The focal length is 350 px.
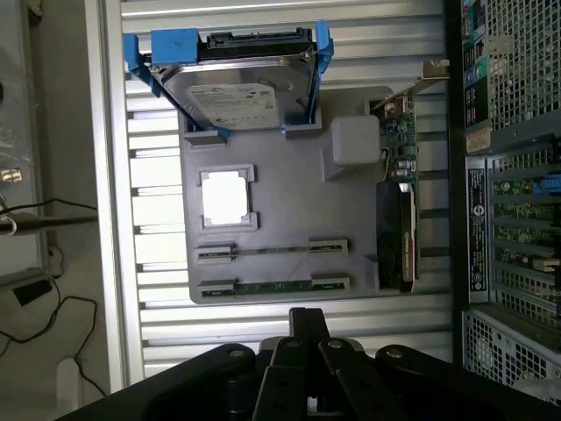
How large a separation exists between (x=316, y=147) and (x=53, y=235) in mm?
1272

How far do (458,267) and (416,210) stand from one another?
110 millimetres

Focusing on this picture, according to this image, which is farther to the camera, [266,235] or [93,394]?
[93,394]

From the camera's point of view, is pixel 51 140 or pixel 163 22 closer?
pixel 163 22

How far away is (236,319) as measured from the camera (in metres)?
0.360

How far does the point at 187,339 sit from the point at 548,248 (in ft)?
1.100

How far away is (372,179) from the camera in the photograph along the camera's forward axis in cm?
34.3

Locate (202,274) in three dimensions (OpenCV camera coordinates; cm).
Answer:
(-7.8, 6.1, 35.0)

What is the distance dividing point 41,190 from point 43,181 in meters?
0.068

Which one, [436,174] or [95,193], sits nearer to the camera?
[436,174]

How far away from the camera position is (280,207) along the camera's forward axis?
0.347 meters

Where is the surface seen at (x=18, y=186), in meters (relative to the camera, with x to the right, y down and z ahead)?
(-0.846, -0.091, 1.105)

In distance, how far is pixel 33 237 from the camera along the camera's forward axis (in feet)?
3.667

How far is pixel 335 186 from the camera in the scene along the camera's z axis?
34.5 centimetres

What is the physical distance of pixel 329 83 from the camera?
0.352 m

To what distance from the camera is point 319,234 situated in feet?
1.135

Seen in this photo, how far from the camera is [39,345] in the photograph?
50.25 inches
